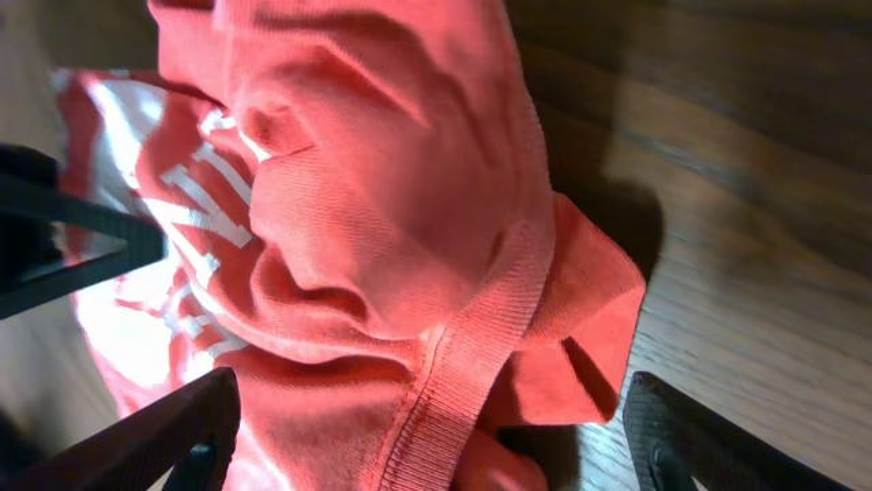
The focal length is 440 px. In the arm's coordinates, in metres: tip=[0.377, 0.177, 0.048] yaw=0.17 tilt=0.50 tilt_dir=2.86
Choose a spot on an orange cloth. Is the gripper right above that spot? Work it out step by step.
Orange cloth: pixel (410, 295)
Spot straight below the gripper: (452, 382)
Offset right in the picture: about -0.007 m
Offset up in the picture: about 0.023 m
Picture right, in the arm's axes = (cos(yaw), sin(yaw)) = (cos(0.17), sin(0.17)) = (0.986, 0.169)
Picture up, in the arm's axes = (-sin(yaw), cos(yaw)) = (-0.169, 0.986)
Move = offset right * picture right + offset up * picture up = -0.007 * (0.986, 0.169) + 0.023 * (-0.169, 0.986) = (-0.011, 0.021) m
New position = tip + move = (0.377, 0.177) + (-0.011, 0.021) = (0.366, 0.198) m
Distance to move = sqrt((-0.011)^2 + 0.021^2) = 0.024 m
Lined up (within 0.02 m)? 0.024 >= 0.02, so no
